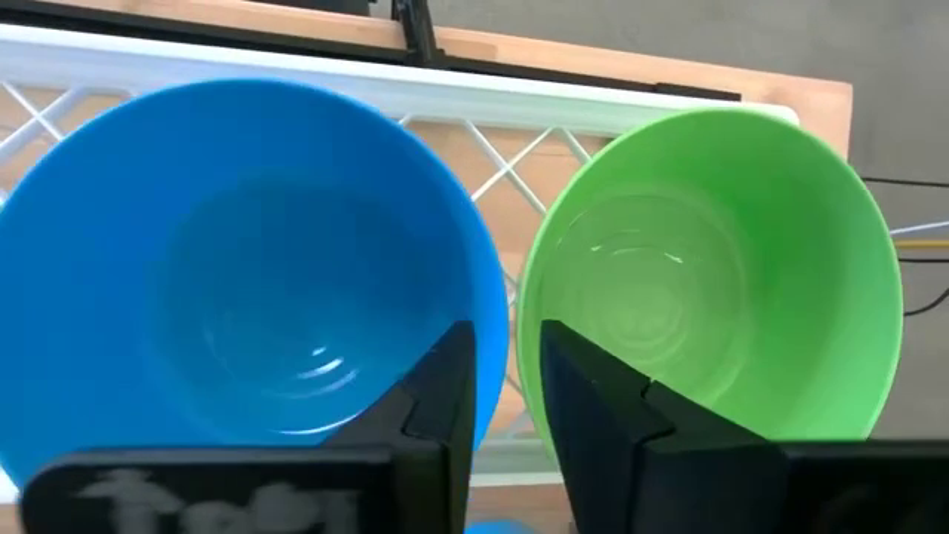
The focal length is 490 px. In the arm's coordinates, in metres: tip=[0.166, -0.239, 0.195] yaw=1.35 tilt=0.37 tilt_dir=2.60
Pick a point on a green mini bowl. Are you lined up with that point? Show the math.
Green mini bowl: pixel (713, 257)
Spot straight below the gripper: (509, 338)
Error right in the image ≈ 0.079 m
Error up in the image ≈ 0.022 m
Image right, in the arm's axes = (cos(yaw), sin(yaw)) = (cos(1.35), sin(1.35)) = (0.219, 0.976)
Image up, in the arm's axes = (-sin(yaw), cos(yaw)) = (-0.976, 0.219)
Move = error right · image right + error up · image up = 0.079 · (0.219, 0.976) + 0.022 · (-0.976, 0.219) = (-0.004, 0.082) m
New position = tip + move = (0.166, -0.239) + (-0.004, 0.082) = (0.162, -0.157) m
Distance to move = √((-0.004)² + 0.082²) = 0.082 m
Lined up (within 0.02 m)? 0.082 ≥ 0.02, so no
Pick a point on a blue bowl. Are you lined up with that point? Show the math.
Blue bowl: pixel (248, 252)
Spot straight below the gripper: (509, 338)
Error right in the image ≈ -0.073 m
Error up in the image ≈ 0.021 m
Image right, in the arm's axes = (cos(yaw), sin(yaw)) = (cos(1.35), sin(1.35)) = (0.219, 0.976)
Image up, in the arm's axes = (-sin(yaw), cos(yaw)) = (-0.976, 0.219)
Move = error right · image right + error up · image up = -0.073 · (0.219, 0.976) + 0.021 · (-0.976, 0.219) = (-0.036, -0.067) m
New position = tip + move = (0.166, -0.239) + (-0.036, -0.067) = (0.130, -0.306) m
Distance to move = √((-0.036)² + (-0.067)²) = 0.076 m
Lined up (within 0.02 m)? 0.076 ≥ 0.02, so no
